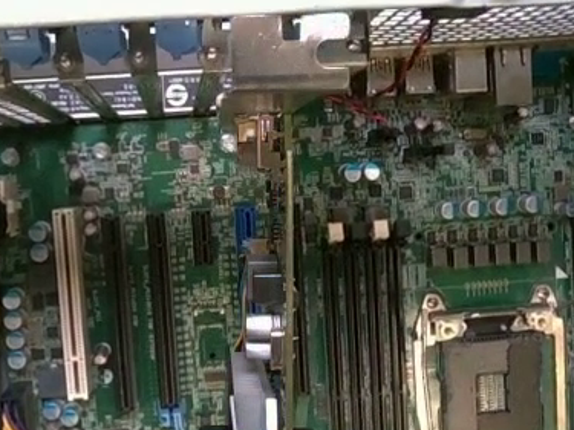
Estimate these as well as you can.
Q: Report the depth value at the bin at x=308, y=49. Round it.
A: No bin in view
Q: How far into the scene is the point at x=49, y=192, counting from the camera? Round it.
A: Approximately 27 centimetres
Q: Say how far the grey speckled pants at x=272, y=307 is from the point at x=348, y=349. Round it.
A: Not visible
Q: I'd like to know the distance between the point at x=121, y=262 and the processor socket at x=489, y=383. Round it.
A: Approximately 19 centimetres
